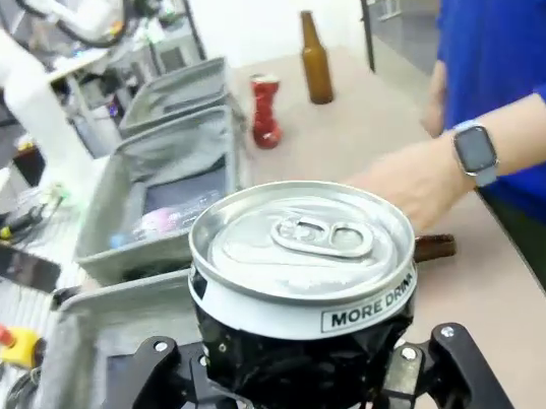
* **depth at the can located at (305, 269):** 8.7 centimetres
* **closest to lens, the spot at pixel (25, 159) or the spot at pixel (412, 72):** The spot at pixel (25, 159)
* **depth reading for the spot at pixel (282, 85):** 84.8 centimetres
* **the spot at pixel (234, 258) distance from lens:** 9.3 centimetres
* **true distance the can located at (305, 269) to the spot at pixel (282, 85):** 81.7 centimetres
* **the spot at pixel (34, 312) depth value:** 67.4 centimetres
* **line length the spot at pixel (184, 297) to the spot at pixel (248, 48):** 177.9 centimetres
